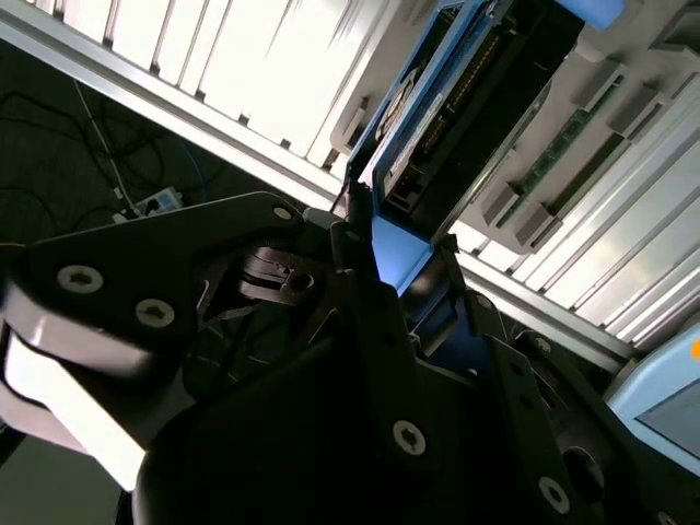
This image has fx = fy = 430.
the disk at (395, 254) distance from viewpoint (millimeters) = 131
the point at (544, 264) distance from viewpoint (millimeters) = 402
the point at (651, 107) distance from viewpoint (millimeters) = 302
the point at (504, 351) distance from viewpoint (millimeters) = 98
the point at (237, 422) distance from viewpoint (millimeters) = 64
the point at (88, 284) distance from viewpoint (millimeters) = 68
